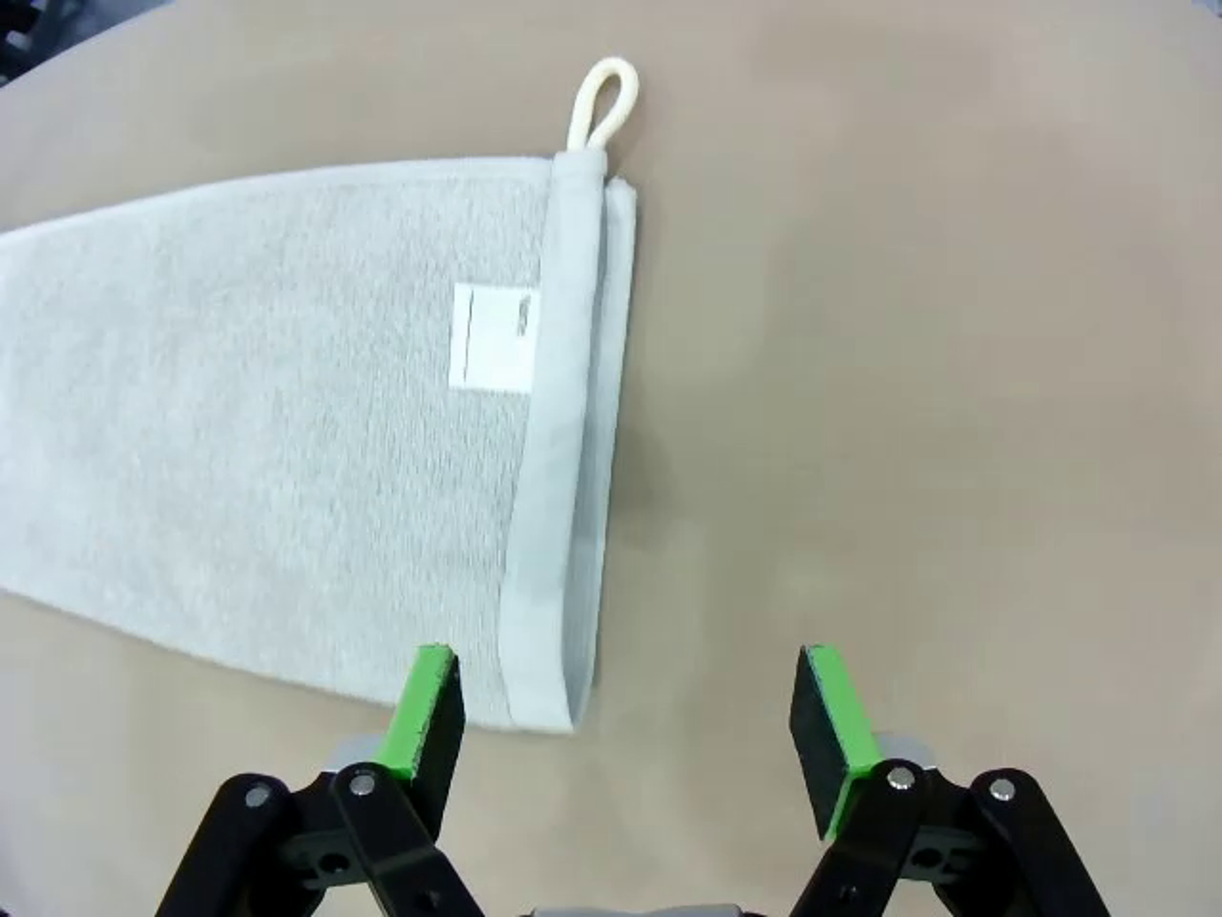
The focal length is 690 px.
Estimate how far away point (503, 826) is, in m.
0.229
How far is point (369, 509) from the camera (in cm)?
22.1
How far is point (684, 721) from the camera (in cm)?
21.4
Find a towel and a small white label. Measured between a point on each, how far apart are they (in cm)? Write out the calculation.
Towel: pixel (289, 461), depth ~ 22.3 cm
Small white label: pixel (493, 339), depth ~ 20.8 cm
Offset in the image plane ~ 8.5 cm
Depth offset = 22.3 - 20.8 = 1.5 cm
Straight-line distance = sqrt(offset in the image plane**2 + depth offset**2) = sqrt(8.5**2 + 1.5**2) = 8.6 cm
